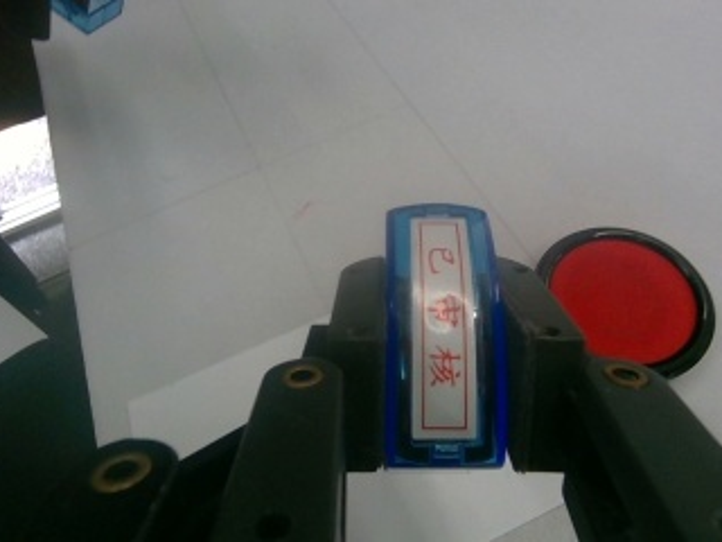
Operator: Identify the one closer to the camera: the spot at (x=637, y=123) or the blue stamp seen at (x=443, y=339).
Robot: blue stamp seen at (x=443, y=339)
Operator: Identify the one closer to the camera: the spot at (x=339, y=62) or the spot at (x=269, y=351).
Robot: spot at (x=269, y=351)
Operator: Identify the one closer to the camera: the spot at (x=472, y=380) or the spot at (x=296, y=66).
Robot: spot at (x=472, y=380)
